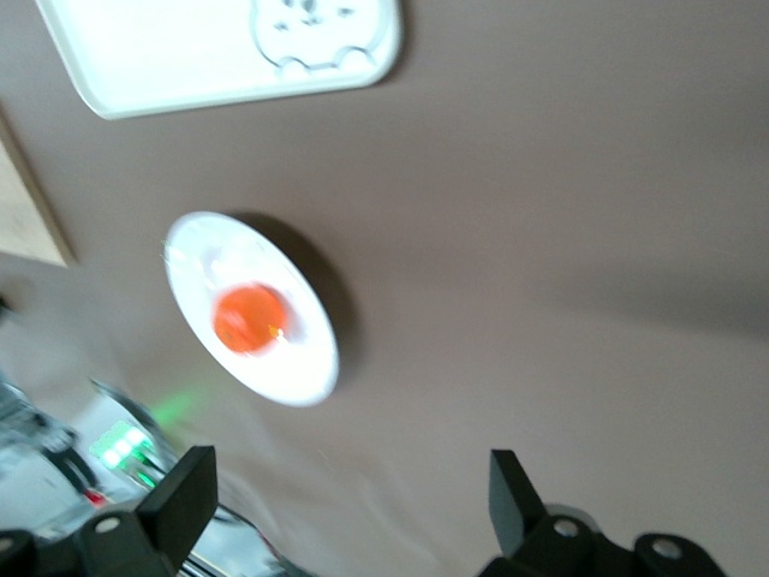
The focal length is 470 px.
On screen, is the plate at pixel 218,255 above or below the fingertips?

Above

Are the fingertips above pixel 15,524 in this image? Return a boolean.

True

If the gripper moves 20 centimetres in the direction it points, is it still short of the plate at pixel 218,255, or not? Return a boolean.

True

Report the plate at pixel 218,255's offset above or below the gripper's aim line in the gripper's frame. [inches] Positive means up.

2.3

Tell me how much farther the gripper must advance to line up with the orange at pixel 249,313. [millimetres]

295

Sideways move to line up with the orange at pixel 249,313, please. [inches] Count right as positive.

-4.8

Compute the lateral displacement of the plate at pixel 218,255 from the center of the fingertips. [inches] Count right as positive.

-6.4

